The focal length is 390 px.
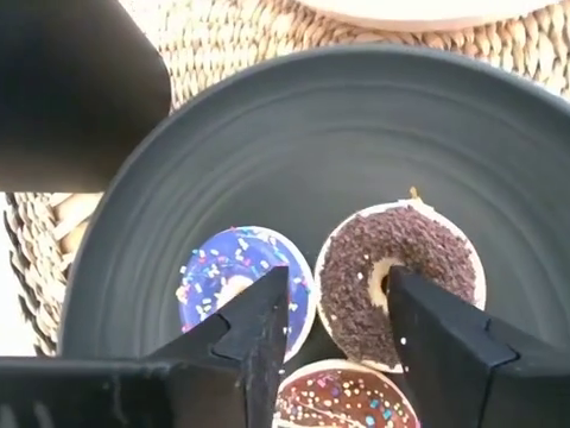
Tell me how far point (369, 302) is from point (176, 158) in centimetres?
8.6

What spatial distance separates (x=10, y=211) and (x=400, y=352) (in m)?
0.203

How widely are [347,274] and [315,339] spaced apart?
1.02 inches

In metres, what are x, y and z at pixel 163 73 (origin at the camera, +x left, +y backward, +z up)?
(0.054, -0.171, 0.062)

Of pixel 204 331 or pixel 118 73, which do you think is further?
pixel 118 73

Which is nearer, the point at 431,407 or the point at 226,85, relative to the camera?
the point at 431,407

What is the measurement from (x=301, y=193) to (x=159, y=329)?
2.79 inches

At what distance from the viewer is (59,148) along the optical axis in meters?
0.132

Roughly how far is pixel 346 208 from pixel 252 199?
0.034 m

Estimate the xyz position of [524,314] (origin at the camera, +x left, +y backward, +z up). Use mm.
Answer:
(-70, -110, -30)

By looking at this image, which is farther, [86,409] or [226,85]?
[226,85]

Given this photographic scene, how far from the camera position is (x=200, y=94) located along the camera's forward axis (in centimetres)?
13.6

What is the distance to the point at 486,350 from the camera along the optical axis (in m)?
0.060

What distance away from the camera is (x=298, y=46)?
0.157m

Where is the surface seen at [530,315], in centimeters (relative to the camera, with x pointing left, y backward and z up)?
(-7.2, -11.0, -3.0)

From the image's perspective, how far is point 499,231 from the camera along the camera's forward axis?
116 mm

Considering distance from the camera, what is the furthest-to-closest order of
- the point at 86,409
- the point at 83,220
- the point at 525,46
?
1. the point at 83,220
2. the point at 525,46
3. the point at 86,409

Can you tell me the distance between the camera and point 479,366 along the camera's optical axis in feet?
0.196

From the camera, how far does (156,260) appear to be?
0.144 m

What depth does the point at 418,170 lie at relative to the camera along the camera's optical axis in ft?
0.414

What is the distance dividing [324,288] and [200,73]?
0.372 feet

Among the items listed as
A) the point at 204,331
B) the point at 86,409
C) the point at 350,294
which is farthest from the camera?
the point at 350,294

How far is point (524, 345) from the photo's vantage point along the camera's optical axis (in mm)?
61
